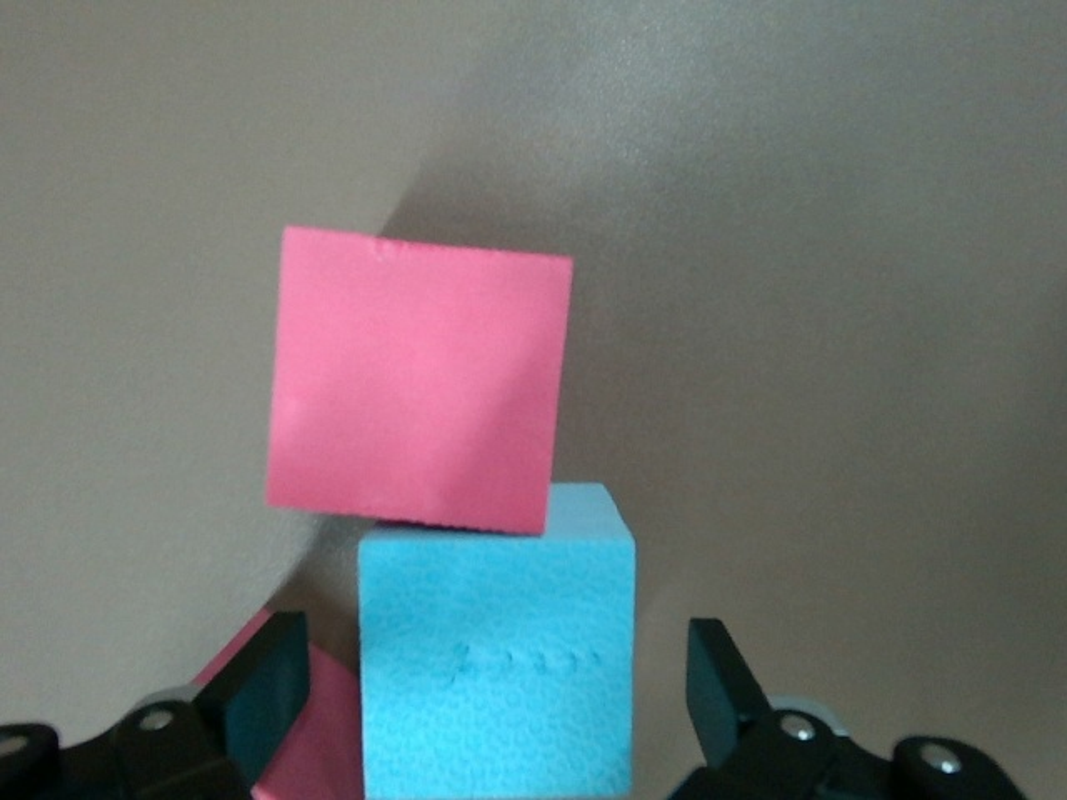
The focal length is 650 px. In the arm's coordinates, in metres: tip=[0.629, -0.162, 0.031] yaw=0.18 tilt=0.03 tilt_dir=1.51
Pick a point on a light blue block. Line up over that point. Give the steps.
Light blue block: at (497, 637)
Where the gripper would land: (498, 651)
Offset right in the picture ≈ 0.002 m
Offset up in the picture ≈ 0.015 m
Picture right, in the arm's axes = (cos(yaw), sin(yaw)) = (cos(0.18), sin(0.18)) = (0.984, 0.179)
Picture up, in the arm's axes = (-sin(yaw), cos(yaw)) = (-0.179, 0.984)
Move = offset right × picture right + offset up × picture up = 0.002 × (0.984, 0.179) + 0.015 × (-0.179, 0.984) = (-0.001, 0.015) m
Goal = tip + move = (0.629, -0.162) + (-0.001, 0.015) = (0.628, -0.147) m
Length of the move = √((-0.001)² + 0.015²) = 0.015 m
Already lined up (within 0.02 m)? 0.015 < 0.02, so yes
